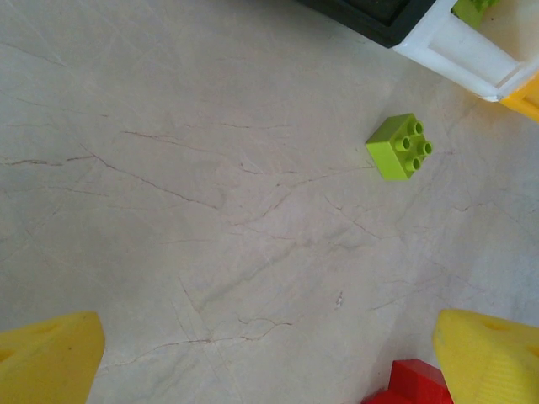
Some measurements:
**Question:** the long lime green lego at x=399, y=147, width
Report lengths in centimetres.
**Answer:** 3.5 cm.

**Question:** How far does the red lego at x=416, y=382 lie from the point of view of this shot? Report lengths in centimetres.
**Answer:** 22.7 cm.

